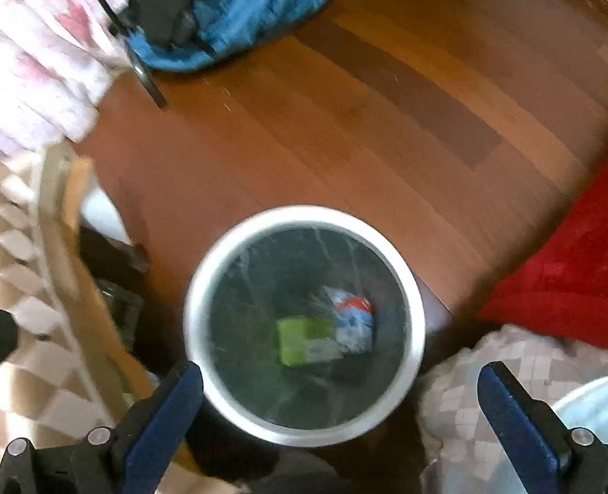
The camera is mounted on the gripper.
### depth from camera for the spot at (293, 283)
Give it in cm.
51.8 centimetres

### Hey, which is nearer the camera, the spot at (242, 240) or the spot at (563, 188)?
The spot at (242, 240)

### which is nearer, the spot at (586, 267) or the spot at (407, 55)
The spot at (586, 267)

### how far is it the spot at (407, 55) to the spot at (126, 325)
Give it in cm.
88.3 centimetres

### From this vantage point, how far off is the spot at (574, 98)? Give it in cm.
60.1 centimetres

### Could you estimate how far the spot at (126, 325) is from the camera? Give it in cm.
58.2 centimetres

